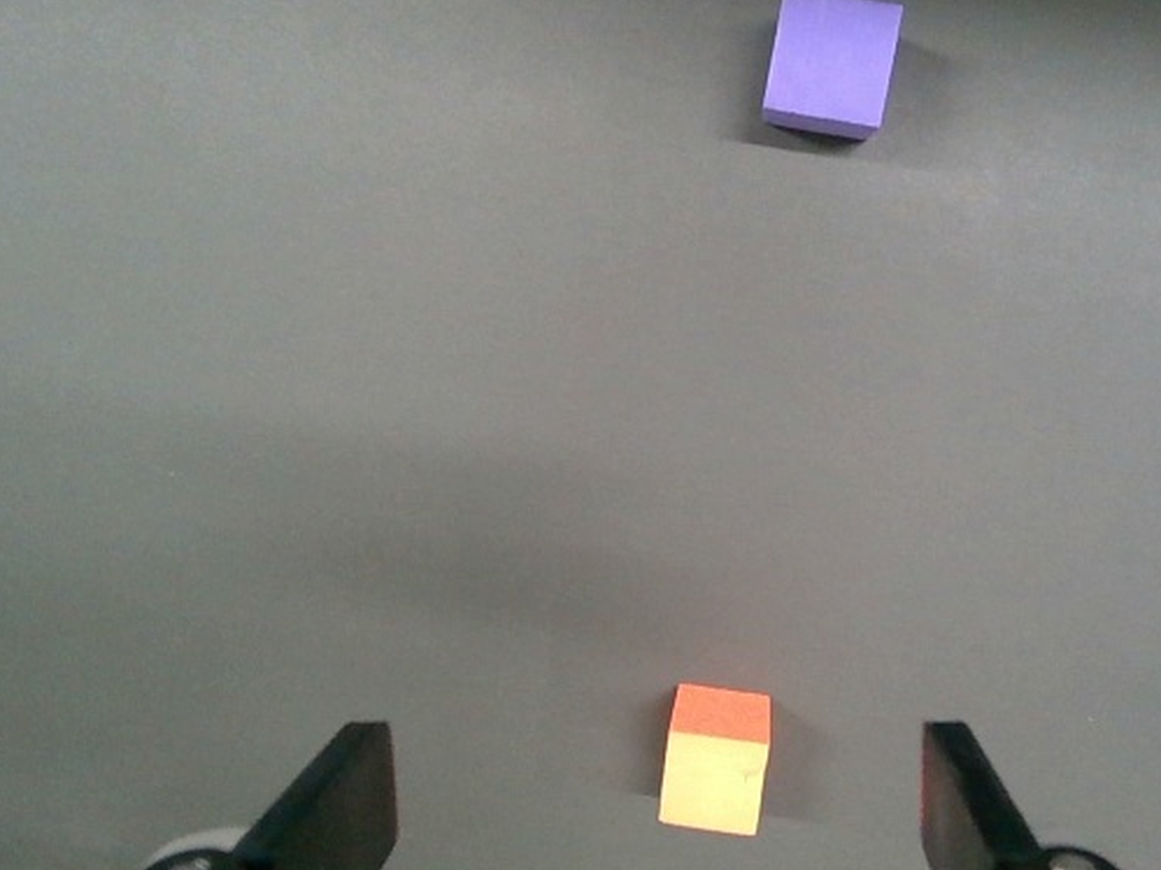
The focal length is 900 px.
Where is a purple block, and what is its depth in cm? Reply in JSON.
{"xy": [836, 38], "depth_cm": 46.3}
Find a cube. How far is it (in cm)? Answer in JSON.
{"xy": [722, 724], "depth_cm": 55.2}
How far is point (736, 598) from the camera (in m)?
0.576
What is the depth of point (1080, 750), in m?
0.580
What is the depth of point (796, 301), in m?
0.537
